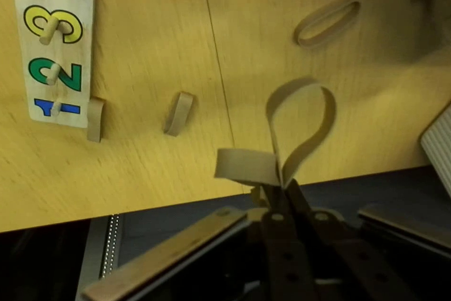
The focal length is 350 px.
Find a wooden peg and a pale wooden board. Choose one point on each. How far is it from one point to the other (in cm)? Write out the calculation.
Wooden peg: at (50, 29), depth ≈ 26.0 cm
Pale wooden board: at (69, 53), depth ≈ 28.3 cm
Gap across the image ≈ 1.1 cm
Depth gap = 28.3 − 26.0 = 2.3 cm
Distance = √(gap across the image² + depth gap²) = √(1.1² + 2.3²) = 2.5 cm
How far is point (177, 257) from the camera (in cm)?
10.3
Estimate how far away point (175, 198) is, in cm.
45.6
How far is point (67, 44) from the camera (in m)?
0.28
